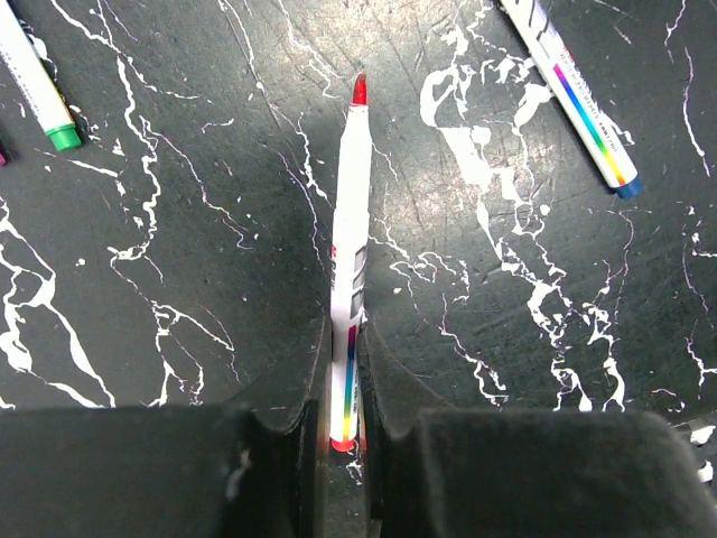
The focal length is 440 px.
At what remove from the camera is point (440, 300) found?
199 millimetres

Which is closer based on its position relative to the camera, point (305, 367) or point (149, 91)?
point (305, 367)

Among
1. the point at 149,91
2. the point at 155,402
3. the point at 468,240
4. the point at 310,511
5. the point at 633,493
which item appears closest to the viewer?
the point at 633,493

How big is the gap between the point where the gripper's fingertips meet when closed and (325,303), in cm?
4.9

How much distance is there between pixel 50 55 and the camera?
0.519 ft

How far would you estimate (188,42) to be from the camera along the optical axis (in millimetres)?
159

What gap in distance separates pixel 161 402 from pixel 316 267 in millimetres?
102

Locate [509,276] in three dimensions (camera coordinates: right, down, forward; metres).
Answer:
(0.071, 0.002, 0.197)

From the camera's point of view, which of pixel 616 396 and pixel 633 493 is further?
pixel 616 396

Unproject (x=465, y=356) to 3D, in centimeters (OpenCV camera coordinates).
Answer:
(5.5, 4.1, 21.0)

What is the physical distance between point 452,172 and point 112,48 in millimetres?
136

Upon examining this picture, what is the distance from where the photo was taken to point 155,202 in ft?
0.58

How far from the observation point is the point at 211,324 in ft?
0.65

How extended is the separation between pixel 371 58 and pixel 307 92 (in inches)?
1.06

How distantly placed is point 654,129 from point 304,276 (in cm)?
15.7

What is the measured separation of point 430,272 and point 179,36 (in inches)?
5.31

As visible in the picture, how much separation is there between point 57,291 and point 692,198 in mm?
279

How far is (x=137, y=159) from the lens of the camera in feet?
0.56

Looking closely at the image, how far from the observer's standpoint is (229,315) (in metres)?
0.20

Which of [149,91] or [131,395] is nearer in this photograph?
[149,91]

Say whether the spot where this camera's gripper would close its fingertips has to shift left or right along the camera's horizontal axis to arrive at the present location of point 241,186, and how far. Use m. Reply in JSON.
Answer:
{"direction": "left", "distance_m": 0.042}

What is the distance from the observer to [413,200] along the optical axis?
18.3cm

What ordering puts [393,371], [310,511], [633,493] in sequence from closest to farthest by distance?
1. [633,493]
2. [310,511]
3. [393,371]

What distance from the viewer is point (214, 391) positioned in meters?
0.21

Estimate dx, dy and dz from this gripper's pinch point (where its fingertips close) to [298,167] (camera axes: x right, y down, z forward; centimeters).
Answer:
(-1.9, -6.1, 2.7)

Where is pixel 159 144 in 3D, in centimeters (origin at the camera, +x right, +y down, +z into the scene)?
(-7.5, -5.0, 17.1)

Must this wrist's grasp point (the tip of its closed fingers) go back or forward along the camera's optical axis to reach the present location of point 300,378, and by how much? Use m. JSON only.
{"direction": "back", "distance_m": 0.057}
